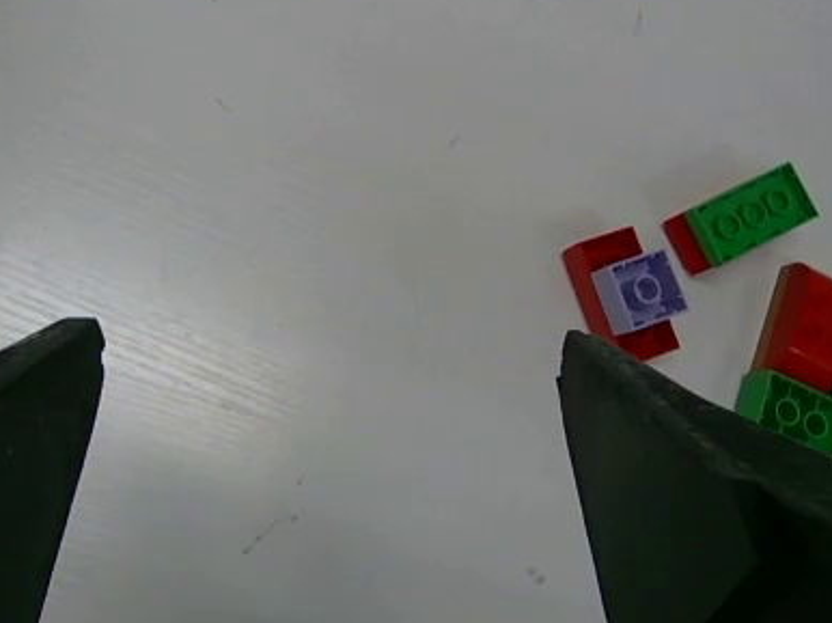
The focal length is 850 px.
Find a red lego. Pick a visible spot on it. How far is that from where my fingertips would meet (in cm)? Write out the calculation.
Where the fingertips would meet: pixel (325, 346), depth ≈ 14.9 cm
Red lego: pixel (807, 339), depth ≈ 41.3 cm
Ahead = object depth − fingertip depth = 41.3 − 14.9 = 26.4 cm
Right of the fingertips ≈ 22.6 cm
Down from the fingertips ≈ 2.7 cm
Straight-line distance = √(ahead² + right² + down²) = √(26.4² + 22.6² + 2.7²) = 34.9 cm
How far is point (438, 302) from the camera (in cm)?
40.9
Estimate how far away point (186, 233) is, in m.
0.393
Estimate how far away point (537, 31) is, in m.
0.452
